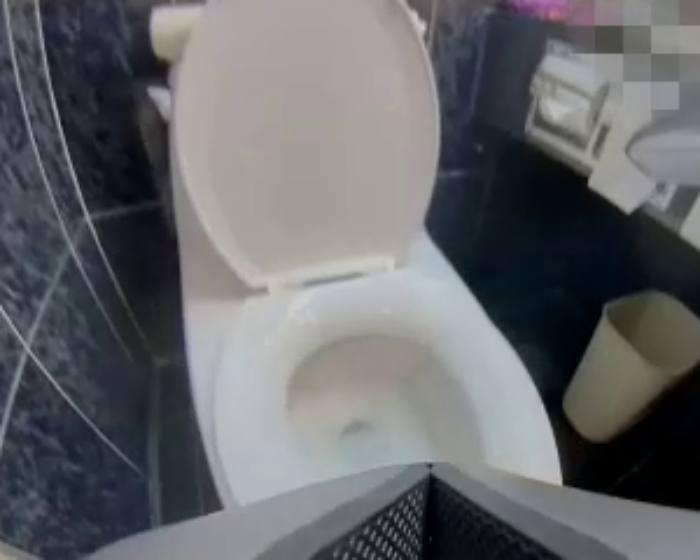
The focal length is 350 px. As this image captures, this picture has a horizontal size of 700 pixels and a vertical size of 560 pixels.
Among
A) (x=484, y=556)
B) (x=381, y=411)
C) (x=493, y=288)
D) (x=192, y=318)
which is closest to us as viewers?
(x=484, y=556)

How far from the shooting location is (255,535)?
69 mm

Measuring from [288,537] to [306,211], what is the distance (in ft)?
1.505

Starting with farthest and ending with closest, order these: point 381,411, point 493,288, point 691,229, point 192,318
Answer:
1. point 493,288
2. point 381,411
3. point 192,318
4. point 691,229

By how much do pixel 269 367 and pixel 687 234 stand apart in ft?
1.863

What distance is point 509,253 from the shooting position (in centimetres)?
106.3

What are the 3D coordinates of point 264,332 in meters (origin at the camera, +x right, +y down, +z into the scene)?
(-0.109, 0.066, 0.452)

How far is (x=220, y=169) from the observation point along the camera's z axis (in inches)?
17.31

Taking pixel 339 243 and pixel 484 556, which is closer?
pixel 484 556

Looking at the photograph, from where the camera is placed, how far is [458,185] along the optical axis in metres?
0.850

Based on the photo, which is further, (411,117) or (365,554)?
(411,117)

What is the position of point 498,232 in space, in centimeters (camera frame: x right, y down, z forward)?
(44.1, -14.8, 98.9)

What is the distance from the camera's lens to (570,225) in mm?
864

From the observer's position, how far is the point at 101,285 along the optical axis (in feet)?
2.199

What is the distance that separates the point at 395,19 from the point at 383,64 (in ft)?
0.203

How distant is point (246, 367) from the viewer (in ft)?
1.372

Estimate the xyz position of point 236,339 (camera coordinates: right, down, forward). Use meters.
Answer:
(-0.144, 0.074, 0.446)

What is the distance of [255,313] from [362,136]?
11.08 inches

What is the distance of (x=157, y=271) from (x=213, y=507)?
20.03 inches

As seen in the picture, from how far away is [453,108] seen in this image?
71.7 centimetres

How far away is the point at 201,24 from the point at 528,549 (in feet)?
1.667

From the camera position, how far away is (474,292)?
43.13 inches
